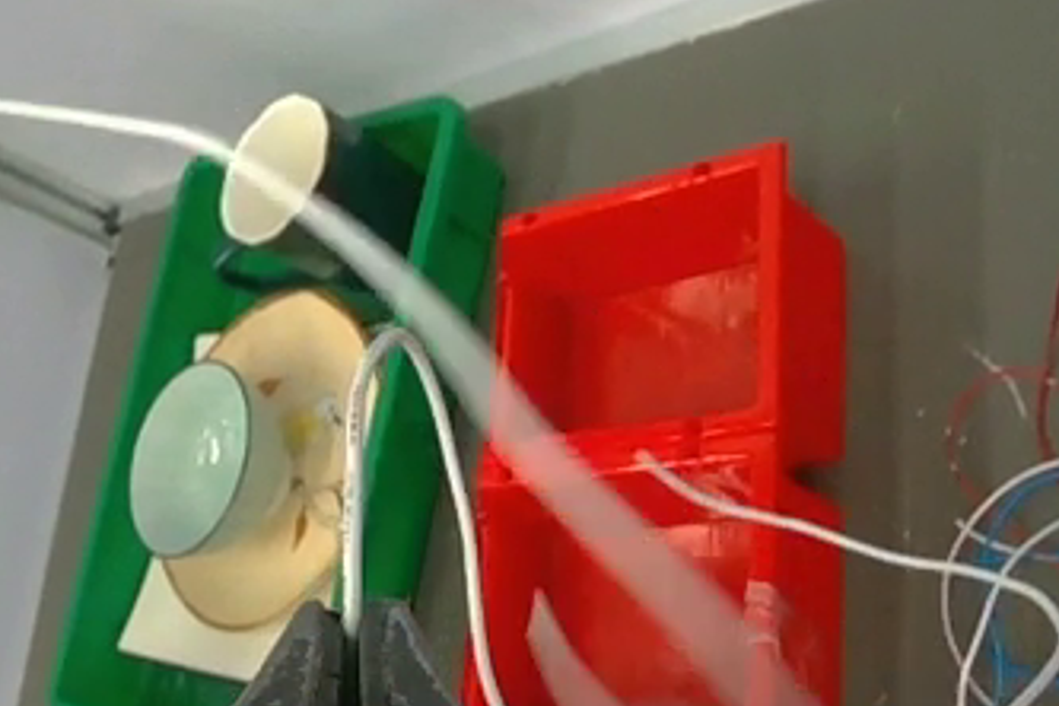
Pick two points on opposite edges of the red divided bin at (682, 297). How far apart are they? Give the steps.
Actual size ≈ 16.4 cm
Edge pixels: (497, 305), (844, 305)
Apparent size = 844 - 497 = 347 px
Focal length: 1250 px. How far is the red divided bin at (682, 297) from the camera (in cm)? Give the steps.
Distance from the camera = focal length × actual size / apparent size = 1250 × 16.4 / 347 = 59.1 cm
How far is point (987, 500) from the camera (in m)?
0.466
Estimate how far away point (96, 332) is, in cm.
101.9
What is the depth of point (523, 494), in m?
0.559
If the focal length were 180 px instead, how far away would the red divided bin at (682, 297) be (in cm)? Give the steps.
Distance from the camera = focal length × actual size / apparent size = 180 × 16.4 / 347 = 8.5 cm
